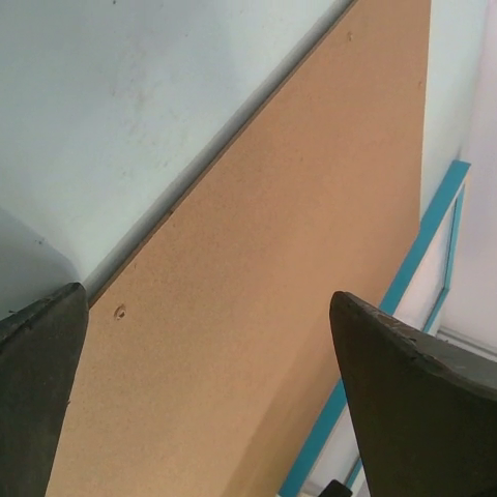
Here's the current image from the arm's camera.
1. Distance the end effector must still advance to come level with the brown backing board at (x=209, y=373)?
Around 0.018 meters forward.
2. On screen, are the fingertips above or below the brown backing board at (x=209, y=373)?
In the picture, the fingertips are above the brown backing board at (x=209, y=373).
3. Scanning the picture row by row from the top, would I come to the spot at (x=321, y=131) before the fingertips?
Yes.
